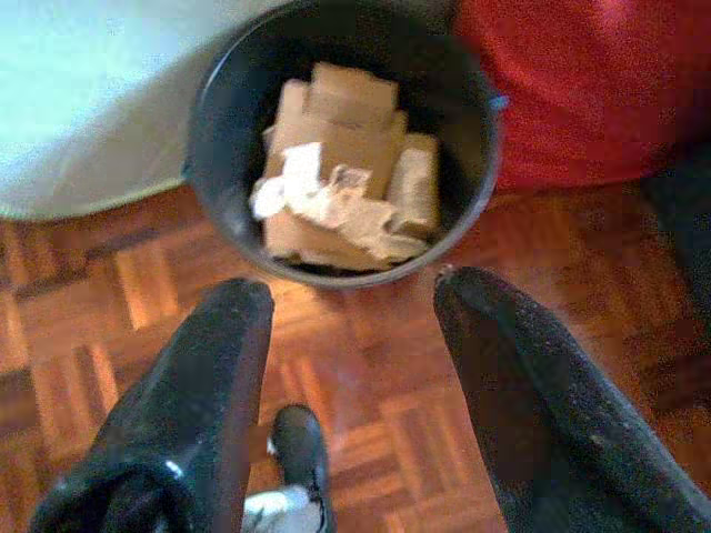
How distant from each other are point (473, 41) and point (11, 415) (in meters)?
0.809

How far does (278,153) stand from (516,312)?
0.471 metres

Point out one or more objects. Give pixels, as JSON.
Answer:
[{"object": "black bin", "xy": [229, 100]}]

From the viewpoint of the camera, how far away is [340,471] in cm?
64.0

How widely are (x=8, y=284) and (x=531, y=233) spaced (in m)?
0.811

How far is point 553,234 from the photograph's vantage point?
0.685m

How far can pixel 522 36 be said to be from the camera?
419mm

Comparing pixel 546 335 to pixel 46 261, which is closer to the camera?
pixel 546 335

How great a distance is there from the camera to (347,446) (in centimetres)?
64.3

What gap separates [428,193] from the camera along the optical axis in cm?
49.4

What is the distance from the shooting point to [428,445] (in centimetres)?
63.9

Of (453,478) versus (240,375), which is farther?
(453,478)

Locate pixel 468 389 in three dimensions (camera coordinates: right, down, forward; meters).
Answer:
(0.023, 0.026, 0.092)

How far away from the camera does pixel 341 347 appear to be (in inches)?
26.05

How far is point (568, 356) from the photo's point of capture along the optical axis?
0.213 feet

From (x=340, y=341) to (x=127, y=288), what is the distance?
337mm

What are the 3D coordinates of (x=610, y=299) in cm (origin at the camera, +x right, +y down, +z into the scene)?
(38.6, 5.6, 67.8)

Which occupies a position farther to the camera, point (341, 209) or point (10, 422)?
point (10, 422)
